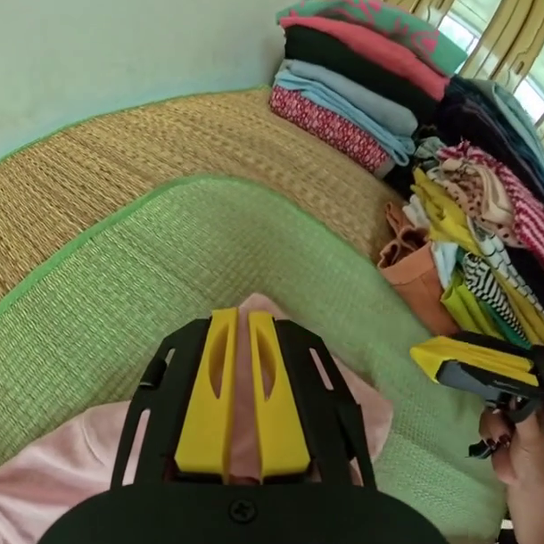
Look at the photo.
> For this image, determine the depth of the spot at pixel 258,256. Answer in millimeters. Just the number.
348
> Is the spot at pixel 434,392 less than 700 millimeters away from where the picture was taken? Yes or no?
yes
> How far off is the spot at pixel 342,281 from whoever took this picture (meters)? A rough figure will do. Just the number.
0.39
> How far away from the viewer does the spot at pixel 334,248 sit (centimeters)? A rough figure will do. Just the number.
43
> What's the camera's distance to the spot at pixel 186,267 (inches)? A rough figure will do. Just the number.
12
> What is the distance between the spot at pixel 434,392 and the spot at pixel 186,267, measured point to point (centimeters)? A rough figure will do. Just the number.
42
